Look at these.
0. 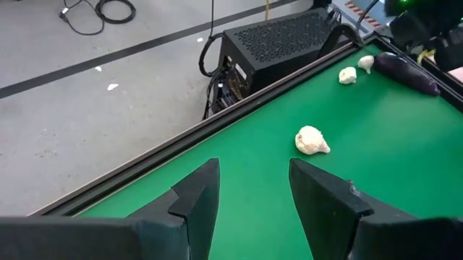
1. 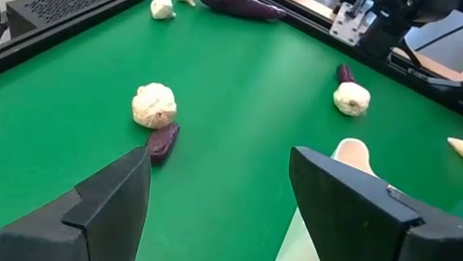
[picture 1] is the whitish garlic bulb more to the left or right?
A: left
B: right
A
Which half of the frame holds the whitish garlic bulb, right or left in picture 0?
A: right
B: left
A
